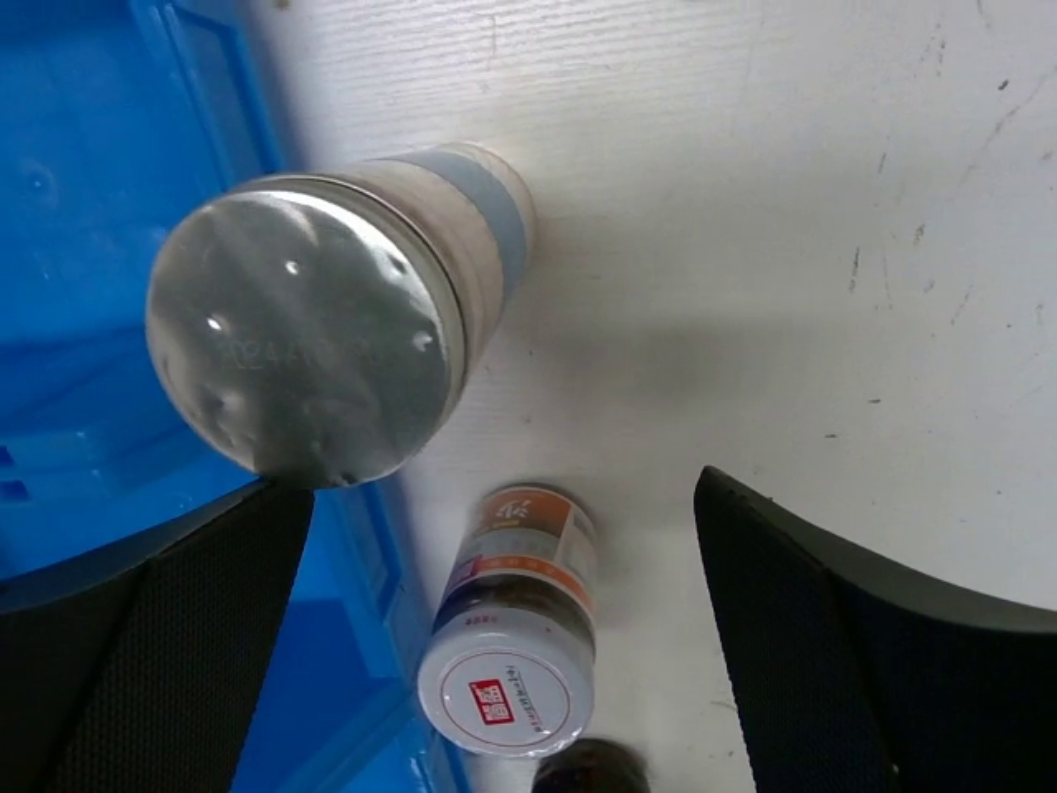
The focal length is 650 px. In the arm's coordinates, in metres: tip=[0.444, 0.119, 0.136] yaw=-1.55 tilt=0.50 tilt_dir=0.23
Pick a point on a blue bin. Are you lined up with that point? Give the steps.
Blue bin: at (141, 106)
Spot straight below the gripper: (548, 329)
Error right in the picture ≈ -0.155 m
Error up in the picture ≈ 0.082 m
Picture right, in the arm's axes = (cos(yaw), sin(yaw)) = (cos(-1.55), sin(-1.55)) = (0.021, -1.000)
Picture up, in the arm's axes = (-sin(yaw), cos(yaw)) = (1.000, 0.021)
Move = error right × picture right + error up × picture up = -0.155 × (0.021, -1.000) + 0.082 × (1.000, 0.021) = (0.079, 0.157) m
Goal = tip + move = (0.444, 0.119) + (0.079, 0.157) = (0.523, 0.276) m
Distance to move = √(0.079² + 0.157²) = 0.176 m
Lined up (within 0.02 m)? 0.176 ≥ 0.02, so no
